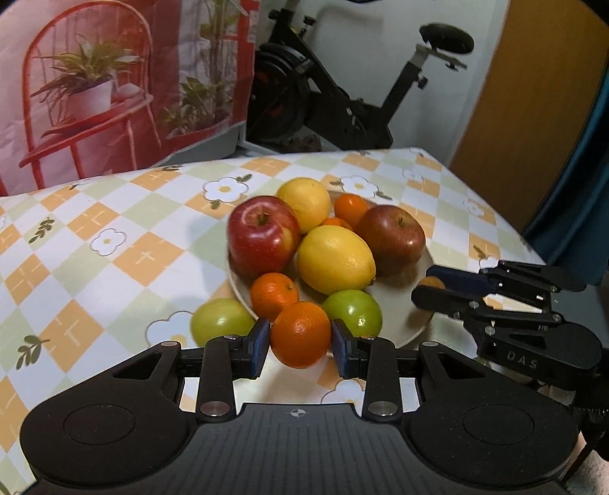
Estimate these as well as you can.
- If the gripper ignored the item closer to the image's top edge, which of the small orange at (299,337) or the bright red apple at (263,232) would it pick?
- The small orange
- If each object's y is its pixel distance from the top edge of the image, which is farther from zero, the small orange at (299,337) or the bright red apple at (263,232)?
- The small orange
- Does reaching the bright red apple at (263,232) with the camera take a longer move than reaching the small orange at (299,337)?
- Yes
